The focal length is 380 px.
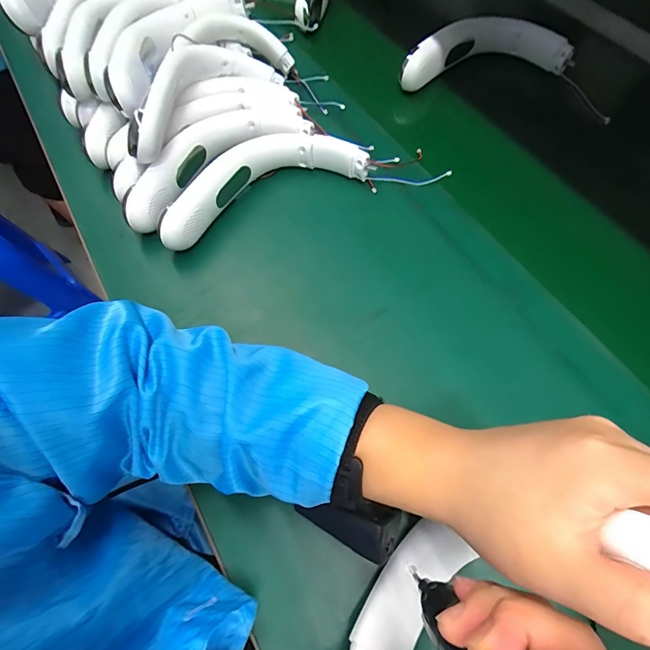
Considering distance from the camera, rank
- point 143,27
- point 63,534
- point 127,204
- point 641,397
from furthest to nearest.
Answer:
point 143,27 → point 127,204 → point 641,397 → point 63,534

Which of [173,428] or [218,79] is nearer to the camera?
[173,428]

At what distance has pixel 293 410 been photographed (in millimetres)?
222

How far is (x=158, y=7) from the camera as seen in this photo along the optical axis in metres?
0.480

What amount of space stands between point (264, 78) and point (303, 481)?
1.603ft

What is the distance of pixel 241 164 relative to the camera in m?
0.417

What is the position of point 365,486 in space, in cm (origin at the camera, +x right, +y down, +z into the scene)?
(2.3, 9.2, 21.5)

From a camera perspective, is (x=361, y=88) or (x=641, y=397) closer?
(x=641, y=397)

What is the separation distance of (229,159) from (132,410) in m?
0.290

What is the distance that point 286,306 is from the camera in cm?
39.7

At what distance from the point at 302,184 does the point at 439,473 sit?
1.225 ft

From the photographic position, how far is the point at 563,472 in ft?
0.506

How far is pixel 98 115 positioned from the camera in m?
0.444

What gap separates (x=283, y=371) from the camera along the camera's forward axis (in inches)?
9.98

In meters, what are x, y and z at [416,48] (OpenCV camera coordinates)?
(0.119, -0.361, 0.494)

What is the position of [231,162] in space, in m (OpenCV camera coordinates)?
(-0.101, -0.175, 0.409)

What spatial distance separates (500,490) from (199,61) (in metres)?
0.537

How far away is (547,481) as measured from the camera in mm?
156

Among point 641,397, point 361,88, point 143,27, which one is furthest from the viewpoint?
point 361,88

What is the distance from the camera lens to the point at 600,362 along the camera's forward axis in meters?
0.330

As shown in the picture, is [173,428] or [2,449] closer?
[2,449]

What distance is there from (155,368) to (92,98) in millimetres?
397

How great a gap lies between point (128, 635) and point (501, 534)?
7.79 inches
